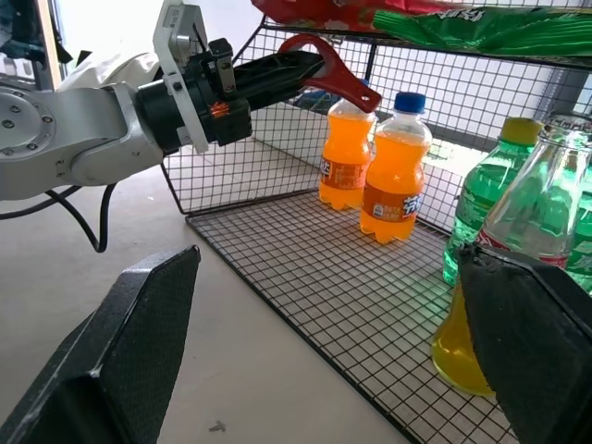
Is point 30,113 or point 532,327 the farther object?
point 30,113

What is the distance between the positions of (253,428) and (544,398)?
18.6cm

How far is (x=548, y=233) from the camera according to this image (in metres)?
0.204

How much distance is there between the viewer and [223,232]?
1.337 ft

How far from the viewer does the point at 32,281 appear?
30.5 centimetres

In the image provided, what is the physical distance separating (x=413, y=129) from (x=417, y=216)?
16.2 cm

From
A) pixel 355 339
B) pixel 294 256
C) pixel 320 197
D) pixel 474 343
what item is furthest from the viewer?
pixel 320 197

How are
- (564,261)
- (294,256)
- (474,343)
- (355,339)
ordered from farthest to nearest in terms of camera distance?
(294,256) > (355,339) > (564,261) > (474,343)

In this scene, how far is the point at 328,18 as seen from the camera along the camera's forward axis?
0.932 ft

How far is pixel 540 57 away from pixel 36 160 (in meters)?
0.295

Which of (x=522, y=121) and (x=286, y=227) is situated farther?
(x=286, y=227)

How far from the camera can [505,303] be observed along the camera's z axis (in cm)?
7.6

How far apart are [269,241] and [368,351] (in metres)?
0.170

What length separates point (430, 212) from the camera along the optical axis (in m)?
0.494

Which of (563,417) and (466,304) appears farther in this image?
(466,304)

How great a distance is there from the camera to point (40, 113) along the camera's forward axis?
21.6cm

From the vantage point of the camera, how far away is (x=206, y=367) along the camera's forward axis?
24.9 cm

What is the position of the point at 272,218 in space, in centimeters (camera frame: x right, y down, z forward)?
(-2.3, -0.4, 45.0)

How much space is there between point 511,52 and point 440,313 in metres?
0.215

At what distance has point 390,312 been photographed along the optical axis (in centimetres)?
31.6

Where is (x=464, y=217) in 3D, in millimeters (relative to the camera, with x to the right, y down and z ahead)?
(154, -4, 323)

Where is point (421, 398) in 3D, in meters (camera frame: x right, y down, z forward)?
(0.086, 0.116, 0.241)

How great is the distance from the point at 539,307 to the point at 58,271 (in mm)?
358
